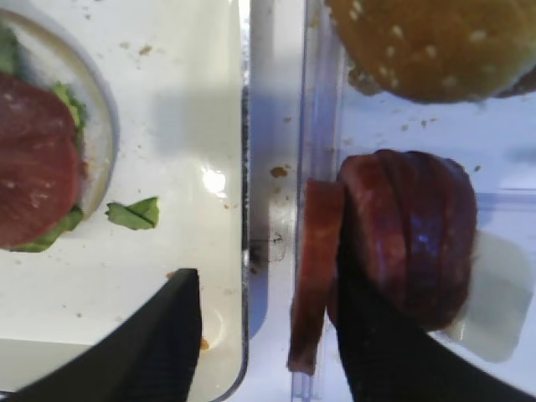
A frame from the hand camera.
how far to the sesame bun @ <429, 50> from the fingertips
0.078 meters
